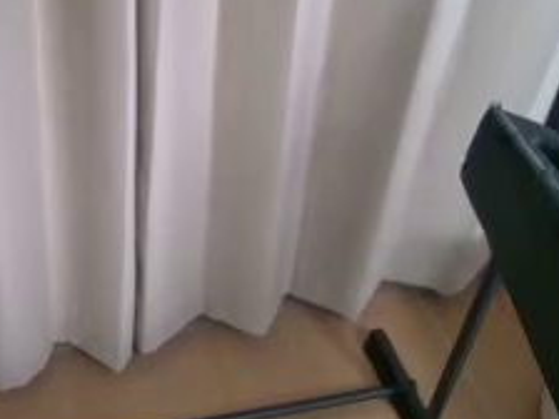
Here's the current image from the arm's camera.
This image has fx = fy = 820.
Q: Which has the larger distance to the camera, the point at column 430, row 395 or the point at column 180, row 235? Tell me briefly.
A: The point at column 430, row 395 is the farther one.
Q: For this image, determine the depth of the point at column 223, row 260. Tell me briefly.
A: Roughly 1.37 metres from the viewpoint.
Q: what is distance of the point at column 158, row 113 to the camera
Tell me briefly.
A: Somewhere near 1.06 metres.
